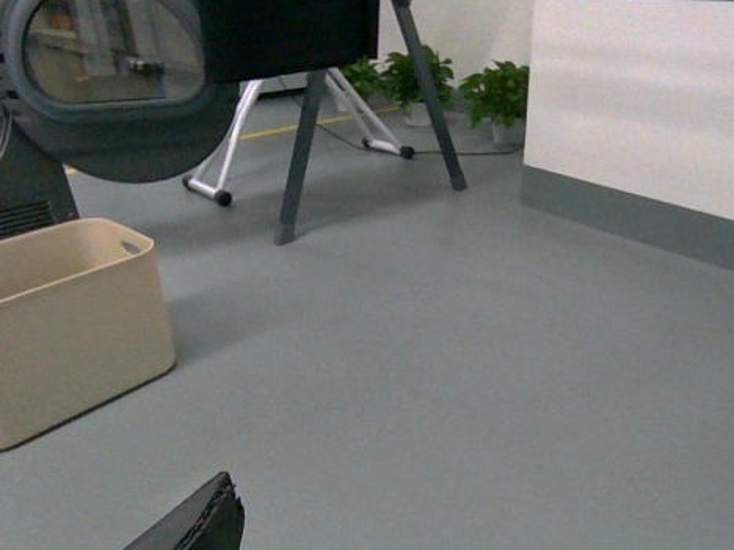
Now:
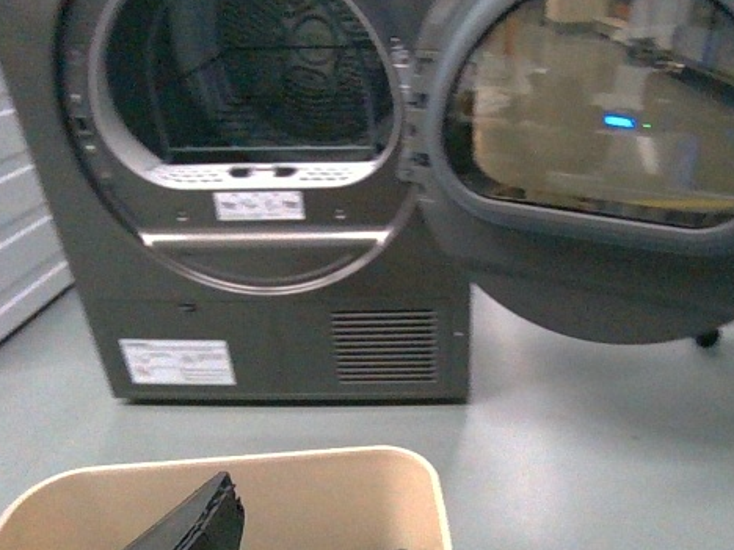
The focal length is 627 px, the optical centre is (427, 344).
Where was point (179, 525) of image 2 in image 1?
on the gripper
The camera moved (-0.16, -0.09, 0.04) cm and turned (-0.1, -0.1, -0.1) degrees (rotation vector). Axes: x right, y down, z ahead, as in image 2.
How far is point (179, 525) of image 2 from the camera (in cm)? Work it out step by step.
In image 1: it moves with the camera, so can't triangulate
Depth by eye: about 8.4 cm
